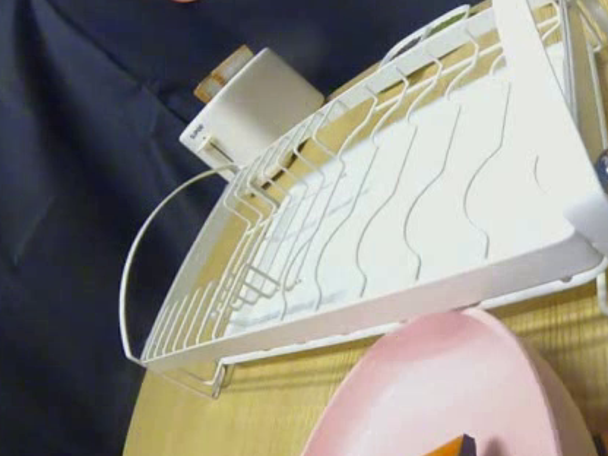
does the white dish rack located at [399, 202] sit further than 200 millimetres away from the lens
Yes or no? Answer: Yes.
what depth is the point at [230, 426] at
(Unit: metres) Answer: Approximately 0.347 metres.
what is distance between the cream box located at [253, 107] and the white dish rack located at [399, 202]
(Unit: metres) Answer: Approximately 0.382 metres.
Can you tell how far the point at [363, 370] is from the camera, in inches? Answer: Approximately 8.5 inches.
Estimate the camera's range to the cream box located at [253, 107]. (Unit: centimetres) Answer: Approximately 64.0 centimetres.
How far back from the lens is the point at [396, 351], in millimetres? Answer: Approximately 202 millimetres.
